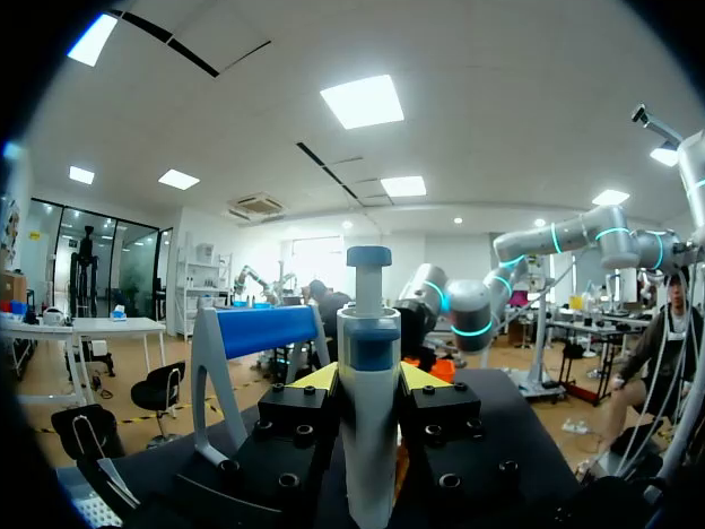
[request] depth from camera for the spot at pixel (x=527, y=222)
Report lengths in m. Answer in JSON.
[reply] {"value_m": 3.94}
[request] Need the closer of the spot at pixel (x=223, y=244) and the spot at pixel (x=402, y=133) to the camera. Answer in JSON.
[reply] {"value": "spot at pixel (x=402, y=133)"}
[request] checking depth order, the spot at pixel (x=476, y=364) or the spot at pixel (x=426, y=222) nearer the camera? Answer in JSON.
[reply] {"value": "spot at pixel (x=476, y=364)"}
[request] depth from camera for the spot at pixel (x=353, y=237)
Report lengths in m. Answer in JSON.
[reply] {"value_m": 6.07}
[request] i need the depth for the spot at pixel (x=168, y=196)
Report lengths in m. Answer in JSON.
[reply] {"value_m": 3.31}
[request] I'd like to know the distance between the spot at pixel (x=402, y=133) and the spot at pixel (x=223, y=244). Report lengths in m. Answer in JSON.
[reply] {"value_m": 4.34}
